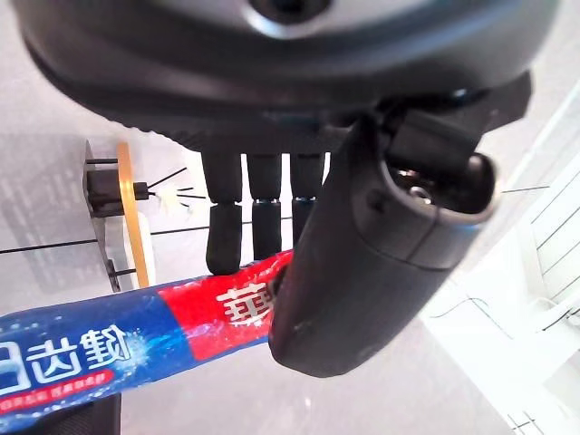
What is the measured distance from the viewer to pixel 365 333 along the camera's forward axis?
7.0cm

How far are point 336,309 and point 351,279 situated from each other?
11mm

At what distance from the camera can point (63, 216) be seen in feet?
1.530

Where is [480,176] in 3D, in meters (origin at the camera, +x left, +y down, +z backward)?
(-0.036, -0.010, -0.052)

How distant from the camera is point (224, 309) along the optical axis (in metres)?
0.115

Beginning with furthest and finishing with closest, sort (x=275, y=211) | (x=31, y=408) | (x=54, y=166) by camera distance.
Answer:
(x=54, y=166)
(x=275, y=211)
(x=31, y=408)

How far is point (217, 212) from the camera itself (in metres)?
0.131

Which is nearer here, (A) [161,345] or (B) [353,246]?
(B) [353,246]

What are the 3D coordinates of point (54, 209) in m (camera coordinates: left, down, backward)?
(0.395, -0.030, -0.453)

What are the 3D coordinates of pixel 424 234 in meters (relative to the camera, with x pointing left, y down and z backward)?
(-0.024, 0.001, -0.049)

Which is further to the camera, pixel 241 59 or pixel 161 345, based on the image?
pixel 161 345

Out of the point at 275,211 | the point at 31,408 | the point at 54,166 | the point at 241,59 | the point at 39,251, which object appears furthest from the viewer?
the point at 39,251

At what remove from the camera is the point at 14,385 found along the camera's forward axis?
0.079 metres

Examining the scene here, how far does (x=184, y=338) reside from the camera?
0.344 feet

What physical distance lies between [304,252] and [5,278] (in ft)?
2.256

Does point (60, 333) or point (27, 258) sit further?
point (27, 258)

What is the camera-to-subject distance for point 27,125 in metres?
0.362

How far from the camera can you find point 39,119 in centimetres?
36.3

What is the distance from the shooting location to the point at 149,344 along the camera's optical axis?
0.099 metres

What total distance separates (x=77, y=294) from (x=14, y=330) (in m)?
0.650

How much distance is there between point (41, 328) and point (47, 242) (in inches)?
21.02

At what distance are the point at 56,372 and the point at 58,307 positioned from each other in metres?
0.023

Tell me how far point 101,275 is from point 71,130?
333 mm
